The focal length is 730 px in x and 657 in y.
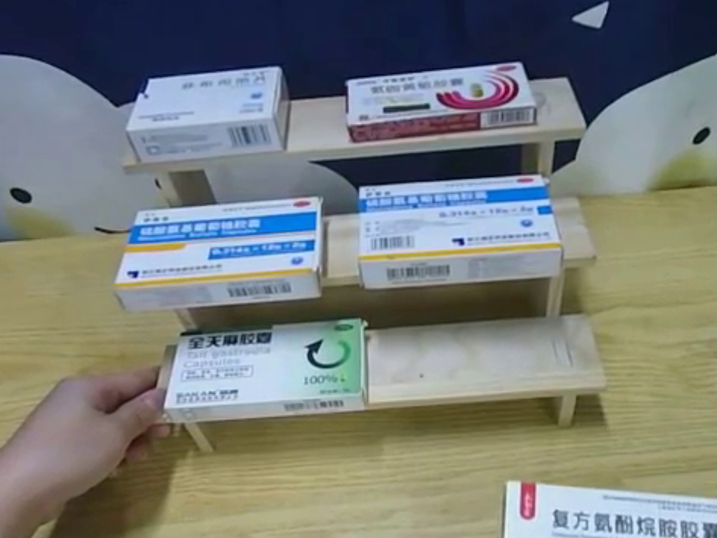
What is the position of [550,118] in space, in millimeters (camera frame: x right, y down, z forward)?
(122, -105, 467)

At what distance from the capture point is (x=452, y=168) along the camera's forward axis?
2.122ft

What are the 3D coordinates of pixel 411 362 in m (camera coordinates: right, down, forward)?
(0.035, 0.069, 0.475)

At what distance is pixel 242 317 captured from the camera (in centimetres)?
61.2

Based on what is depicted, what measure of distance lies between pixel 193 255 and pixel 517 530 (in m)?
0.26

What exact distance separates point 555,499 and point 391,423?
0.534ft

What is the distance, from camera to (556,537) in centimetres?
34.4

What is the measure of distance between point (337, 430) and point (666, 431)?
8.87 inches

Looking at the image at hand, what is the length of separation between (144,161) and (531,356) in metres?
0.28

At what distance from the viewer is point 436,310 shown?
58.1cm

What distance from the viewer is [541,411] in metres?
0.49

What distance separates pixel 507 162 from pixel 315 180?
0.563 ft

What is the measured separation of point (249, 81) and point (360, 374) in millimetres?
221

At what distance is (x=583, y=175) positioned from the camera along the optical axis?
0.65 m

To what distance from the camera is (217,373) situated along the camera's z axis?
467 millimetres

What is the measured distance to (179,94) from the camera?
48.9 cm

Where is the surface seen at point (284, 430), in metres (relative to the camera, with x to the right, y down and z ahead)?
(-0.052, 0.127, 0.507)

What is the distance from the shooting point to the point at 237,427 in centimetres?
51.1
